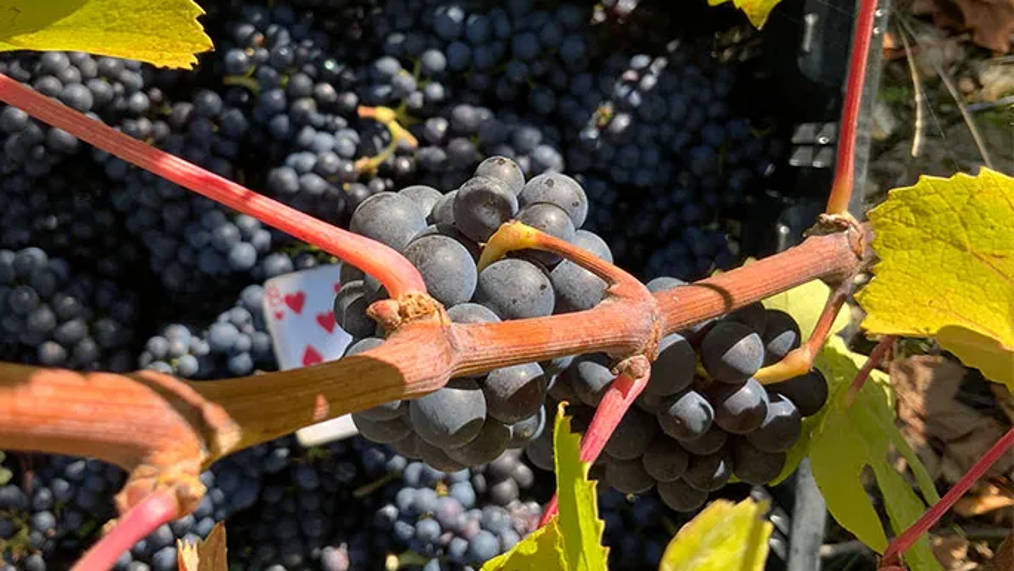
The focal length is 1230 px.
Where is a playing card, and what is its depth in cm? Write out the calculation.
Location: (307, 334)
Edges: (297, 273), (326, 441)
Size in the image = √((326 − 297)² + (441 − 273)²) = 170 px
Real size ≈ 8.5 cm
Depth = focal length × real size ÷ size in the image = 1230 × 8.5 ÷ 170 = 61.5 cm
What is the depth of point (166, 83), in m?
0.642
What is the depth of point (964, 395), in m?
0.651
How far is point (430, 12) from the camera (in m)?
0.647
